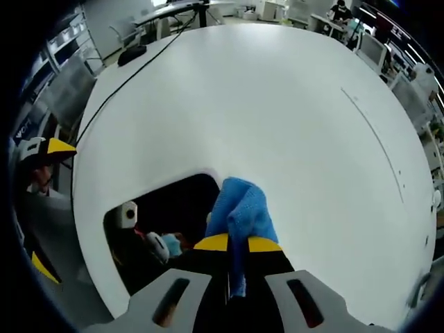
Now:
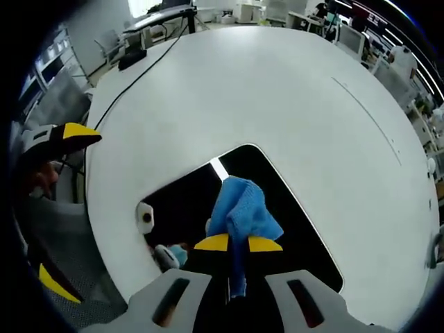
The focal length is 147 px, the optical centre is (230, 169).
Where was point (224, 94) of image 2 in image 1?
[202, 104]
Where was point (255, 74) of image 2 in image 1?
[245, 80]
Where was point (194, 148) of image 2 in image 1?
[157, 164]
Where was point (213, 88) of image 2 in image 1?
[193, 95]
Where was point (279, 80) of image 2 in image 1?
[273, 88]
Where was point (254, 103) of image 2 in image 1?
[232, 116]
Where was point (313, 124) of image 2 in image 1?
[299, 148]
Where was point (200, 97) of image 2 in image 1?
[178, 106]
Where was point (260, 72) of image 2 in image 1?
[252, 78]
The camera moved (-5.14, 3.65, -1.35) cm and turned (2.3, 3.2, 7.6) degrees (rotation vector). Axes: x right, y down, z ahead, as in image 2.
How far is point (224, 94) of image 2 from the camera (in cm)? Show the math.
Match in image 1: (202, 104)
Lens distortion: too large to triangulate
Depth ~ 20.0 cm
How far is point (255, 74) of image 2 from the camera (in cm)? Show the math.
Match in image 1: (245, 80)
Lens distortion: too large to triangulate
Depth ~ 22.6 cm
